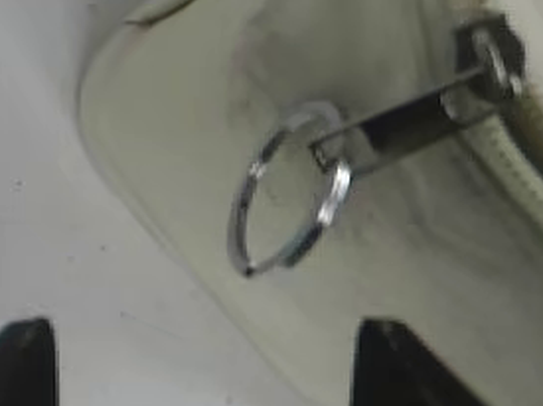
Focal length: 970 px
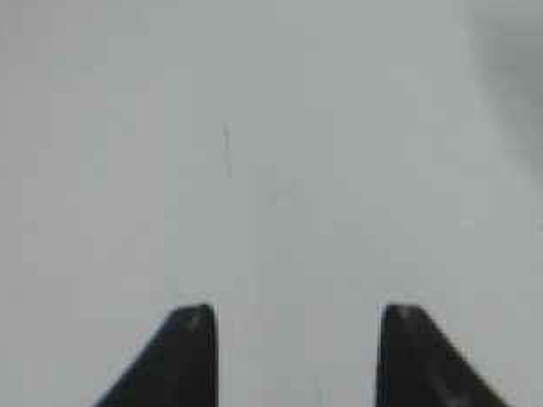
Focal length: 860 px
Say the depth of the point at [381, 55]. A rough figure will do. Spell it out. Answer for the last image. Five hundred twenty millimetres
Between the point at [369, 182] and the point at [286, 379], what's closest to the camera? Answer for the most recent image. The point at [286, 379]
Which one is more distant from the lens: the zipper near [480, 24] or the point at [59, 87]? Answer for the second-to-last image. The point at [59, 87]
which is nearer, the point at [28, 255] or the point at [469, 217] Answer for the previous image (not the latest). The point at [469, 217]
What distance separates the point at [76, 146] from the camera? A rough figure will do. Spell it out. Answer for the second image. Four hundred sixty-eight millimetres
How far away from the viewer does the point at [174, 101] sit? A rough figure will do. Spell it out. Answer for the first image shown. Two hundred fifteen millimetres
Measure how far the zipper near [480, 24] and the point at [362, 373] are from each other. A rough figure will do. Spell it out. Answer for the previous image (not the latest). Fifty-three millimetres
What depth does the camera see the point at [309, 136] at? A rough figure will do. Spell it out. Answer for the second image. Four hundred seventy-seven millimetres
